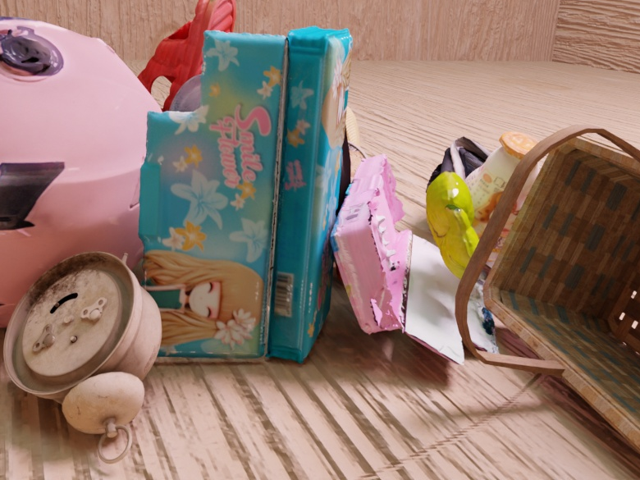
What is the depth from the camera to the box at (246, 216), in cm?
51.2
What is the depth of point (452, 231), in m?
0.555
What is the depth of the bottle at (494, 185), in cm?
61.8
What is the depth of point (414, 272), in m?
0.572
